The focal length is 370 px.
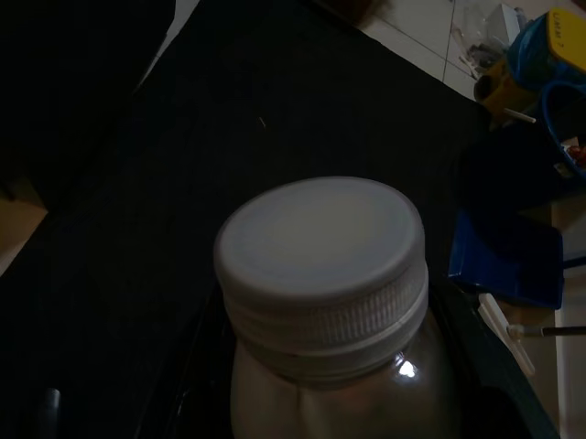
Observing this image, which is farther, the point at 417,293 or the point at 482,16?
the point at 482,16

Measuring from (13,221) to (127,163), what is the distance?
159mm

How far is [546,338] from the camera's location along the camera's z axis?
0.67 metres

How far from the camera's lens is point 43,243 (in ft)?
1.51

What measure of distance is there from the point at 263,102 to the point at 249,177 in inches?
5.97

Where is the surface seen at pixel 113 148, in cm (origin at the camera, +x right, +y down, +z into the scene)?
(-26.6, -9.5, 52.9)

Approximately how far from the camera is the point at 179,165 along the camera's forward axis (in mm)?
557

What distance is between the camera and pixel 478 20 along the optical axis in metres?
0.96

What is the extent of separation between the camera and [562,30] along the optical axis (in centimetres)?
74.4

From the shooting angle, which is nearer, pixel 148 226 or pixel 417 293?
pixel 417 293

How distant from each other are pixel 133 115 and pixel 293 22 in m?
0.40

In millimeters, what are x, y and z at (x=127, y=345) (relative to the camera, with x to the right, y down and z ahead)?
(-213, 167, 458)

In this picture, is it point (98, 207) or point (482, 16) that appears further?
point (482, 16)

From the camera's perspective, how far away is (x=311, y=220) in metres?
0.07

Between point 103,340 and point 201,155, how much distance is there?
0.29 meters

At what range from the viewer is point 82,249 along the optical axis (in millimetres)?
472

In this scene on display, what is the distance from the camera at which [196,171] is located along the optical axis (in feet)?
1.85
